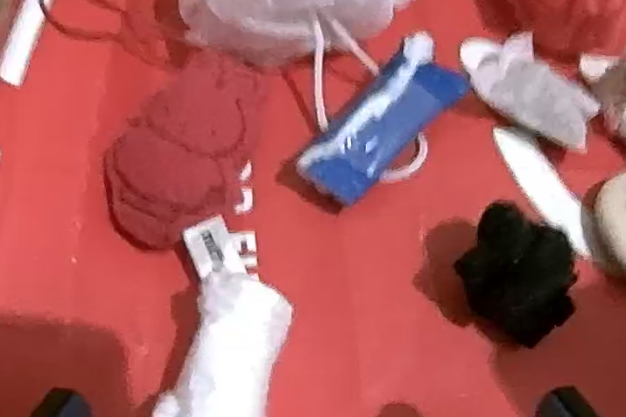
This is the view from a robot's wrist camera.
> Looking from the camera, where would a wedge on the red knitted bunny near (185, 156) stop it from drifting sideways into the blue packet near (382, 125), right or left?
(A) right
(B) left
A
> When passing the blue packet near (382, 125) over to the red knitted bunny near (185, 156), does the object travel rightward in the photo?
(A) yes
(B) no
B
